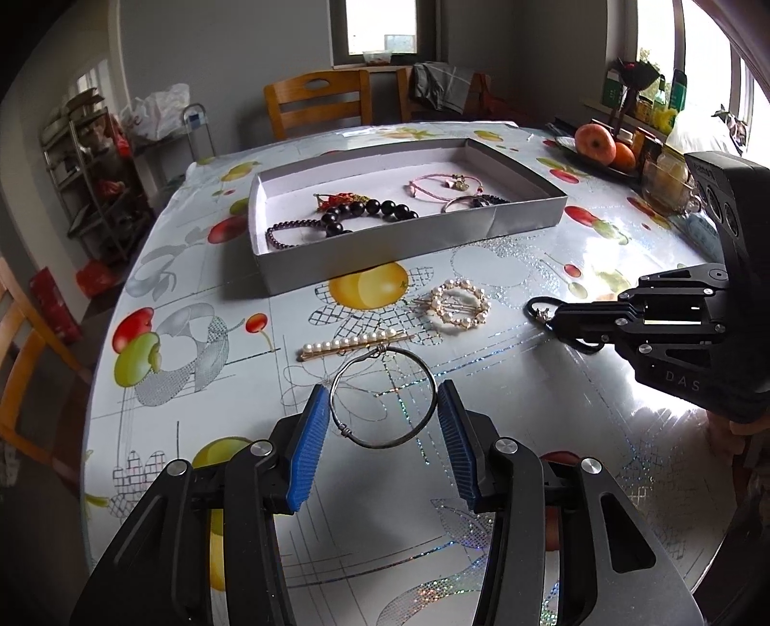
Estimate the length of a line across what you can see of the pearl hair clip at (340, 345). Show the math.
True span ≈ 6.6 cm
Endpoints: (299, 354), (406, 332)
Span in pixels = √((406 − 299)² + (354 − 332)²) = 109 px
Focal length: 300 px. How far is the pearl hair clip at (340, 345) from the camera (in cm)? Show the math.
Depth = focal length × true span / span in pixels = 300 × 6.6 / 109 = 18.2 cm
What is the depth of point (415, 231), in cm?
20.9
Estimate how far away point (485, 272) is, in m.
0.218
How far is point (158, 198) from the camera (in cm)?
92.8
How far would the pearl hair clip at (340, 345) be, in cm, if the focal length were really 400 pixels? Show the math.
Depth = focal length × true span / span in pixels = 400 × 6.6 / 109 = 24.2 cm
